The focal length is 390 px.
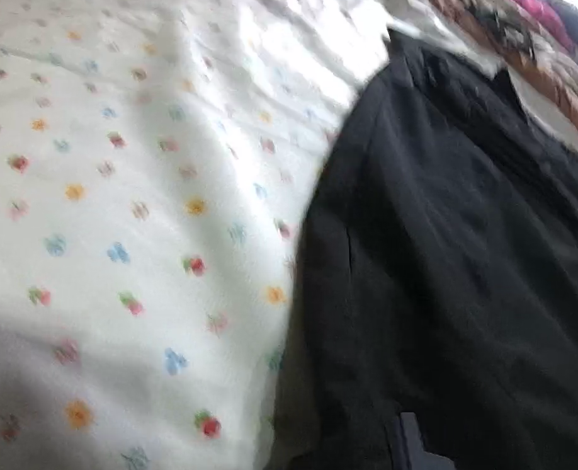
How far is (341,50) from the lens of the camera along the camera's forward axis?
34.7cm

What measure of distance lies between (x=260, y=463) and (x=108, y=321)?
6.1 cm

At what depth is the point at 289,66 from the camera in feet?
0.848

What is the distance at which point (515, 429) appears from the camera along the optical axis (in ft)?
0.394

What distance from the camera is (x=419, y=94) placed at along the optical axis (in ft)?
0.976

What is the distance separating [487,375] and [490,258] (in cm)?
9.6

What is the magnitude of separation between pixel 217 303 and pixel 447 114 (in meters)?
0.299

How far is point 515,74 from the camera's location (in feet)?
2.313

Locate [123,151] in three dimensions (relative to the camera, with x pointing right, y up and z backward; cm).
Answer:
(-6.8, 3.7, -14.8)

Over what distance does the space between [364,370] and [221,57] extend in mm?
197

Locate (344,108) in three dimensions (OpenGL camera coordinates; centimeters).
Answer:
(3.3, 8.6, -25.2)

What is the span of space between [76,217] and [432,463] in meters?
0.132

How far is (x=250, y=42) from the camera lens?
251mm

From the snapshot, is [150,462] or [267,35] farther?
[267,35]

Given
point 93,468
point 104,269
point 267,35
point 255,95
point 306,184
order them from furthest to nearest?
point 267,35 > point 255,95 > point 306,184 > point 104,269 > point 93,468

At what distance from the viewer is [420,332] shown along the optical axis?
0.451 ft

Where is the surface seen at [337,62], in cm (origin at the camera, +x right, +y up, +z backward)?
(3.4, 15.0, -31.2)

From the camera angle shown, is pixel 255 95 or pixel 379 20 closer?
pixel 255 95

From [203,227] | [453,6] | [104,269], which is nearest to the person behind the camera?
[104,269]

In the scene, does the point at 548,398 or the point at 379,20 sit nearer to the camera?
the point at 548,398

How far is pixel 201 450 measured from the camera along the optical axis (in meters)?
0.094

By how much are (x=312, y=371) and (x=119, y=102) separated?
0.481 ft

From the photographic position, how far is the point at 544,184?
1.125 feet
